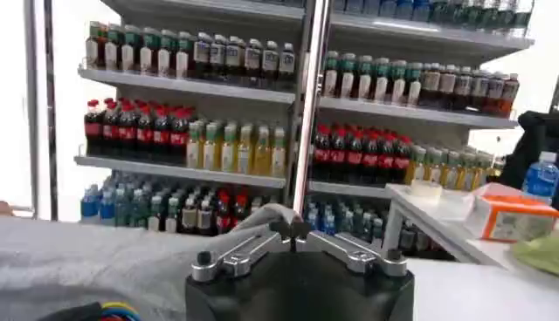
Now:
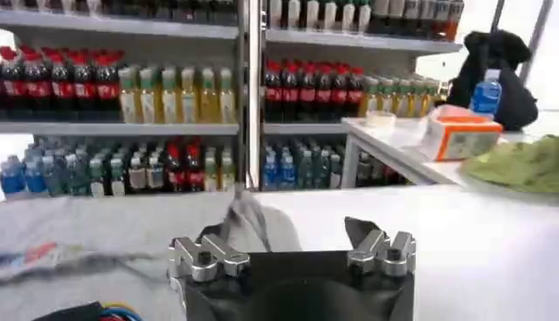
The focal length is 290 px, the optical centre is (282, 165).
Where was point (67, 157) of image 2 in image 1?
[135, 191]
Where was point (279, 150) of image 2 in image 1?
[321, 208]
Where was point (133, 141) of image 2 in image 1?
[190, 184]
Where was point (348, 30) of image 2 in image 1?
[398, 102]
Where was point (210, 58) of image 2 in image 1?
[268, 119]
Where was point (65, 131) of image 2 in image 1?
[138, 169]
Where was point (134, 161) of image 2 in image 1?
[188, 202]
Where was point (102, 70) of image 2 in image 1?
[177, 121]
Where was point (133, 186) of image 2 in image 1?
[184, 224]
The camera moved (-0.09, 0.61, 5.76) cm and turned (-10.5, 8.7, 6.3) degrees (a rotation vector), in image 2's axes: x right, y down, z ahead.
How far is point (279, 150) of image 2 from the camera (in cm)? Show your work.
Match in image 1: (321, 208)
Lens distortion: small
Corrected for the turn = (321, 208) rotated by (10.5, -8.7, -6.3) degrees = (278, 152)
Shift in y = 152 - 150 = 2 px, too small to triangulate
Depth ≈ 136.2 cm
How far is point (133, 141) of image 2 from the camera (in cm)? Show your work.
Match in image 1: (190, 184)
Lens distortion: small
Corrected for the turn = (190, 184) rotated by (10.5, -8.7, -6.3) degrees = (138, 143)
Shift in x = 138 - 133 = 5 px, too small to triangulate
Depth ≈ 130.8 cm
